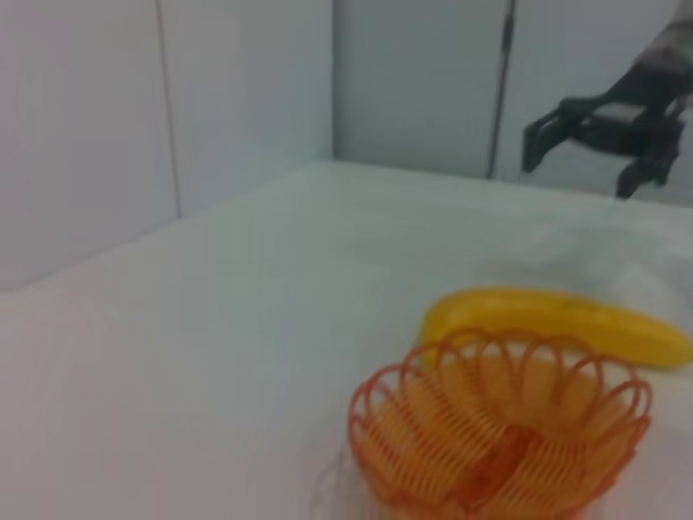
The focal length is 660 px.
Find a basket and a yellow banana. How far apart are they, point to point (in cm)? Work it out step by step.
Basket: at (521, 427), depth ≈ 37.0 cm
Yellow banana: at (614, 330), depth ≈ 45.2 cm
Gap across the image ≈ 9.7 cm
Depth gap = 45.2 - 37.0 = 8.2 cm
Straight-line distance = √(gap across the image² + depth gap²) = √(9.7² + 8.2²) = 12.7 cm
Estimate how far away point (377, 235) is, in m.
0.679
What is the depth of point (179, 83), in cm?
66.2
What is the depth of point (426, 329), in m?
0.451
